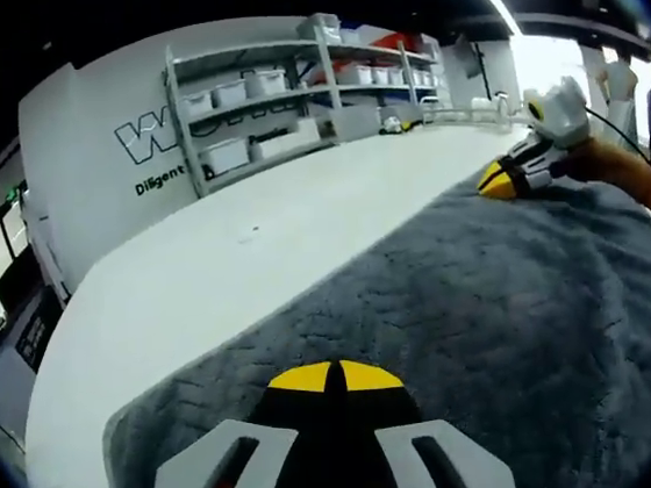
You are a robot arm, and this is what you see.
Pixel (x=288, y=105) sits 2.58 meters from the camera.
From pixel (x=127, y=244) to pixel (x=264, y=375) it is 0.79 meters.
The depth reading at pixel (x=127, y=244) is 0.61 meters.
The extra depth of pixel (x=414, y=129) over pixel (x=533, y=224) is 1.03 meters.
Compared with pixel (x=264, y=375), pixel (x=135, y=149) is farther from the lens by 1.58 meters.
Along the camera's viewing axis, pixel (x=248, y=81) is 1.81 meters out.
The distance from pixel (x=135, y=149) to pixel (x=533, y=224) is 2.67 meters.
